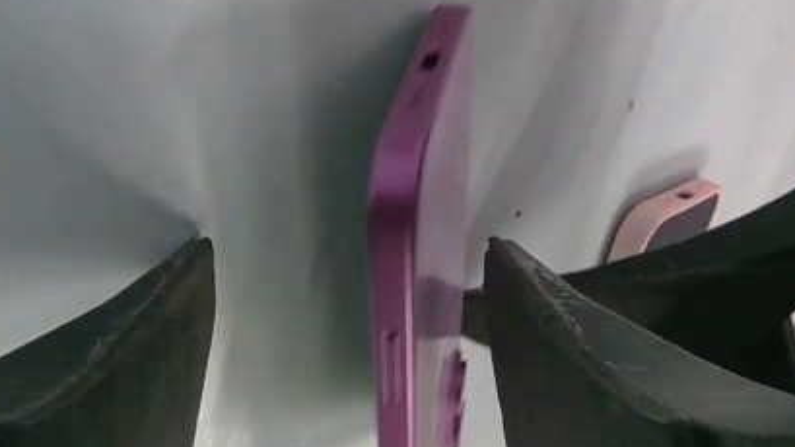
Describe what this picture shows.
A slim purple object with rounded corners is seen edge-on between two dark gripper fingers, with a smaller pale pink object with a dark face on the whitish surface to the right.

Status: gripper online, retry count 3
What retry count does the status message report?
3 retries

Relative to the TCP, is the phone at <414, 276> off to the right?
Yes

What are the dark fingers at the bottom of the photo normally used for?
They are used to grip and hold objects.

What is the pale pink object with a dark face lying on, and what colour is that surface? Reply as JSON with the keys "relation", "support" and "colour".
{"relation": "on", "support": "flat surface", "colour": "whitish grey"}

